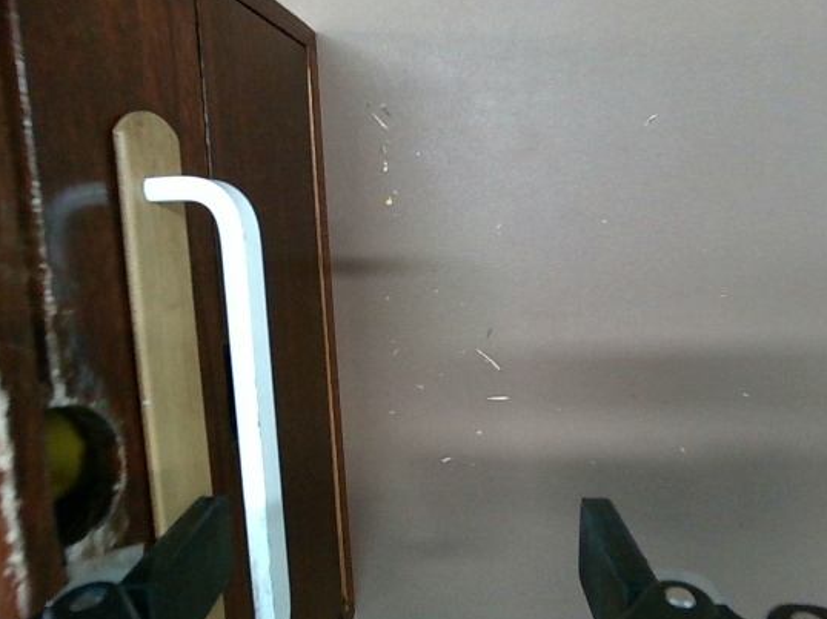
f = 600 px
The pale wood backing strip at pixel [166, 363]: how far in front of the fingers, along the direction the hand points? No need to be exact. about 3cm
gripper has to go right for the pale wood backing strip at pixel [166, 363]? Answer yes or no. no
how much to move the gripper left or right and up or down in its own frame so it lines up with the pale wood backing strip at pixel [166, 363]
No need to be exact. left by 8cm, up by 4cm
